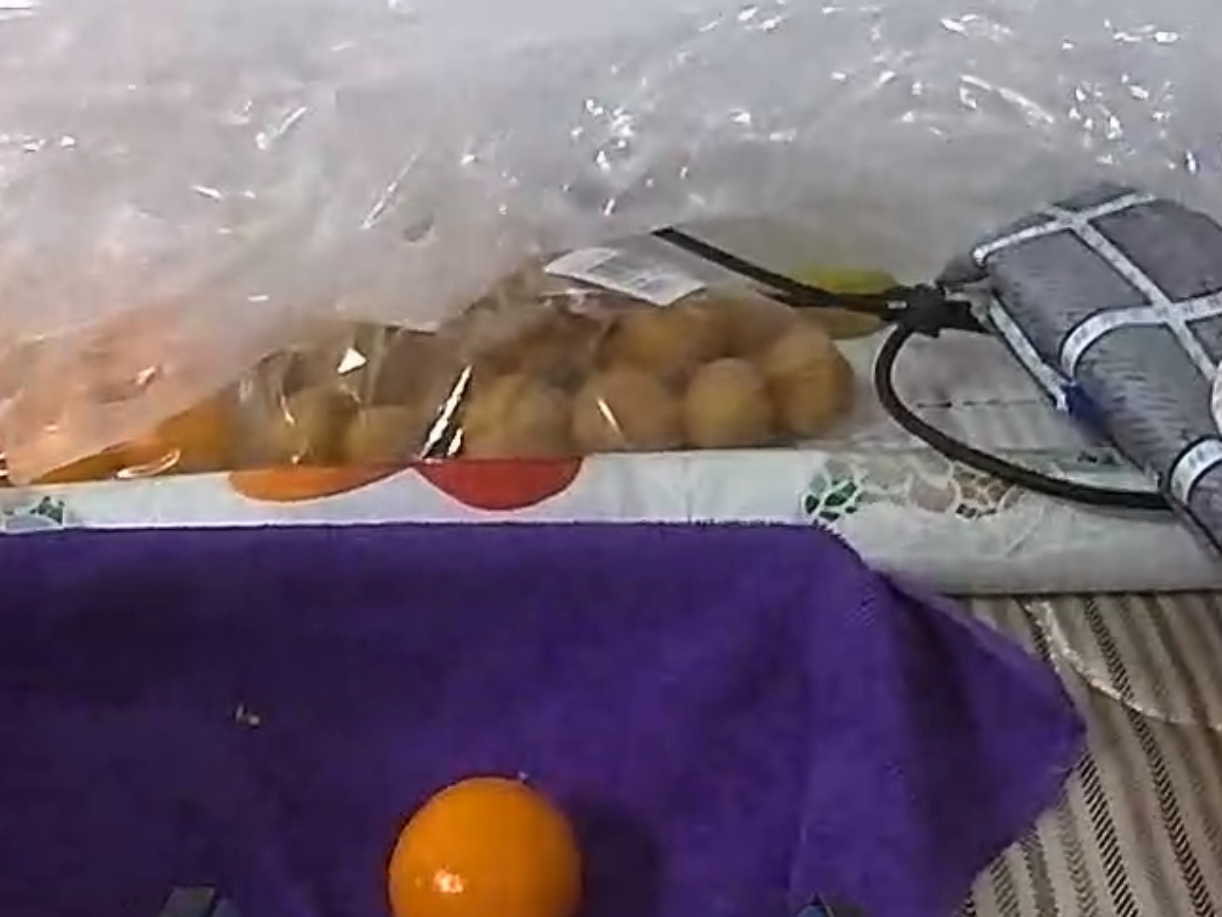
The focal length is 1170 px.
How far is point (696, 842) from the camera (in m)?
0.199
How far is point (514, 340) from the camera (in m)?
0.288
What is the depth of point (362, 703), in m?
0.232
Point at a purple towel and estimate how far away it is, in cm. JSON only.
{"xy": [0, 743], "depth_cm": 24.1}
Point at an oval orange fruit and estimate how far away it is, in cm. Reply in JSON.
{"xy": [485, 870], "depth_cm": 17.6}
